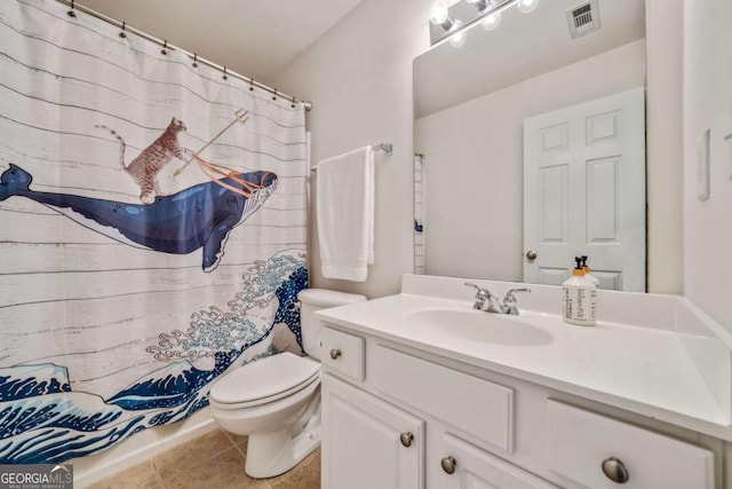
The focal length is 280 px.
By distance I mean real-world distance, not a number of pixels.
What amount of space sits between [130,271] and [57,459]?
0.74 m

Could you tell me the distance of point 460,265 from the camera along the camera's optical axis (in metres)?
1.14

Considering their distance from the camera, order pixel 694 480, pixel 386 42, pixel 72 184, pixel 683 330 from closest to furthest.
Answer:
pixel 694 480
pixel 683 330
pixel 72 184
pixel 386 42

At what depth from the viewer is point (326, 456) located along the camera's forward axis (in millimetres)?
927

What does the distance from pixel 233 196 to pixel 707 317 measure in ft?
5.63

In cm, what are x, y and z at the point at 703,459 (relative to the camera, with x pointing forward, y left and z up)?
(37, -45, -29)

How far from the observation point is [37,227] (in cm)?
101

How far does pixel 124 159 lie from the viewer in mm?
1188

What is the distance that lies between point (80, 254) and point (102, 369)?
18.6 inches

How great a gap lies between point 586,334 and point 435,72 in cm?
112

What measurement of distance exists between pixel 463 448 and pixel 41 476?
5.05ft

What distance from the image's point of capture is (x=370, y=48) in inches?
56.7

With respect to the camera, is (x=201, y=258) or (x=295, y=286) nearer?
(x=201, y=258)

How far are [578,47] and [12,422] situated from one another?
2.28 m

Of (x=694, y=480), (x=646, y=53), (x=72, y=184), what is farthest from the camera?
(x=72, y=184)

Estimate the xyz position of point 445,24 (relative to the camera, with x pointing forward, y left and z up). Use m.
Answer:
(1.16, -0.33, 0.92)

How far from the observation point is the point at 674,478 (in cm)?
39

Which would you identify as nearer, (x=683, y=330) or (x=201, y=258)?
(x=683, y=330)

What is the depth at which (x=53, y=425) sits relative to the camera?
1.05m

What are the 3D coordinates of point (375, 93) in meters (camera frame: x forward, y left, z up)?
(1.42, -0.05, 0.77)

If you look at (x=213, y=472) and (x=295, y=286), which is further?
(x=295, y=286)

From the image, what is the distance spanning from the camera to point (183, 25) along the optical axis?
1.66 m

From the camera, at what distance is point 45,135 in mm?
1025
